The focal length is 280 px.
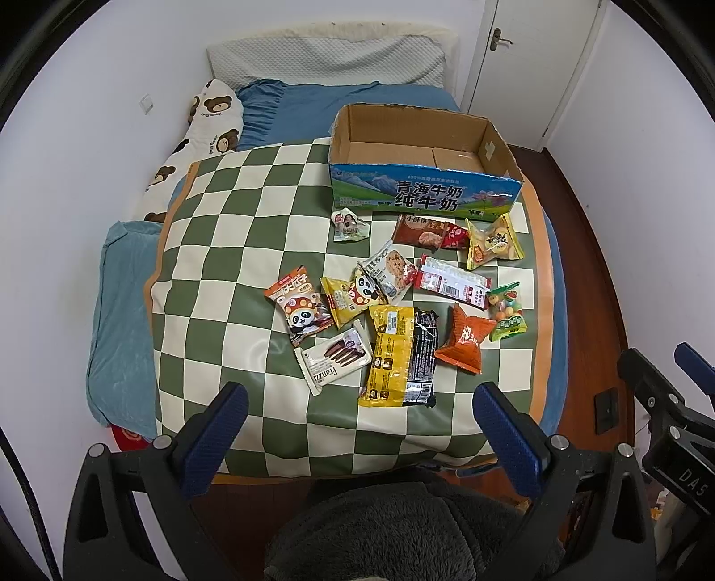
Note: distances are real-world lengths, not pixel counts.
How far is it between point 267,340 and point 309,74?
1664 mm

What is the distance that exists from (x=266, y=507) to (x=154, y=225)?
127.8 centimetres

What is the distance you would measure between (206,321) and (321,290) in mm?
225

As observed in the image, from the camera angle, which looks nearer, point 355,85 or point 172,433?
point 172,433

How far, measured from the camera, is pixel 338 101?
1.219 m

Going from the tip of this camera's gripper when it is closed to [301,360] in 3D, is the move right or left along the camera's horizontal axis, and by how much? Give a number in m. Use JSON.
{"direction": "left", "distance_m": 0.090}

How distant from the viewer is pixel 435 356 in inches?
16.74

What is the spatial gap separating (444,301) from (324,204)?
29.9 cm

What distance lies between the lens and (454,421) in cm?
42.2

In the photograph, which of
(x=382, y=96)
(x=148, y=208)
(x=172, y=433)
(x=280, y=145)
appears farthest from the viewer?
(x=382, y=96)

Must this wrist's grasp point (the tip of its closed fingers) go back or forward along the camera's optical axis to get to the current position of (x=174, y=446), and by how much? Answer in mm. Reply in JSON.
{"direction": "back", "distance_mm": 61}

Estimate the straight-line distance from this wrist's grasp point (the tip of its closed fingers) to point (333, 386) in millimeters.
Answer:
321

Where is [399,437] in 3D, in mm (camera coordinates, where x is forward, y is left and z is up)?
(421, -73, -227)

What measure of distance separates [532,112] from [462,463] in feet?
7.926

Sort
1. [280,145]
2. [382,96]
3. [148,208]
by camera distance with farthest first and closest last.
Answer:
[382,96] → [148,208] → [280,145]

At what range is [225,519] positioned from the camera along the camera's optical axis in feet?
2.973

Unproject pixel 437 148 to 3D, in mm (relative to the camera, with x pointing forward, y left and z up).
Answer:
(577, -200, 379)

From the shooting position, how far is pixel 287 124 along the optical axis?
3.754 feet

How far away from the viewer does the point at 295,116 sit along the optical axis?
1.167 meters

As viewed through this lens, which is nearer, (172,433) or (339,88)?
(172,433)

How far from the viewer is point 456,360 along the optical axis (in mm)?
420

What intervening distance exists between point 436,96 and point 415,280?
1.503m

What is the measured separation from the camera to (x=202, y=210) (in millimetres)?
527

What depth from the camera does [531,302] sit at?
1.473 ft

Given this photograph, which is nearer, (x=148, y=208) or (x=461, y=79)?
(x=148, y=208)

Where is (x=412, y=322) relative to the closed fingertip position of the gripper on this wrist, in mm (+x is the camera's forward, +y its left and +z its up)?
(305, -90, 3)

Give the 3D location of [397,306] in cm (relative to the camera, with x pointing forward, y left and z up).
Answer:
(45.6, -6.9, -0.6)
